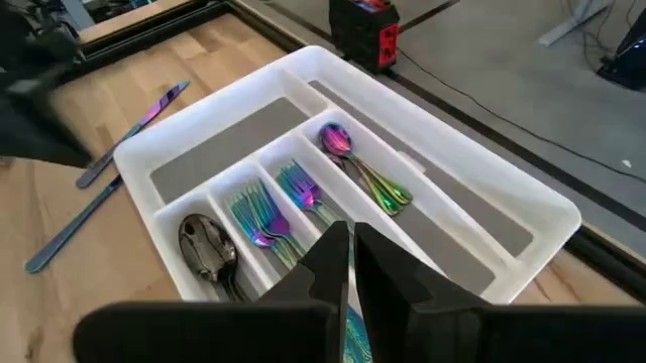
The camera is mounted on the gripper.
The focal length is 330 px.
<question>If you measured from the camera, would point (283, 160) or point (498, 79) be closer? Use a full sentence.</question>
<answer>When point (283, 160) and point (498, 79) are compared by distance to the camera, the closer is point (283, 160).</answer>
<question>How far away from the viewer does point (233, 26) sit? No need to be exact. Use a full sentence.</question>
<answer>In this image, the depth of point (233, 26) is roughly 63 cm.</answer>
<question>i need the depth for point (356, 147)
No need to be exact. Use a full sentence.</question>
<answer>Relative to the camera, point (356, 147) sits at a depth of 39 cm.</answer>
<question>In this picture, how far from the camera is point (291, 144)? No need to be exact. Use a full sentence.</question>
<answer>The depth of point (291, 144) is 37 cm.</answer>
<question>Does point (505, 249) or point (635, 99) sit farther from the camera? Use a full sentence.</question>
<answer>Comparing how far point (505, 249) and point (635, 99) are from the camera, the farther is point (635, 99).</answer>
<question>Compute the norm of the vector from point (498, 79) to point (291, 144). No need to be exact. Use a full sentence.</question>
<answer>Going straight from point (498, 79) to point (291, 144) covers 198 cm.</answer>
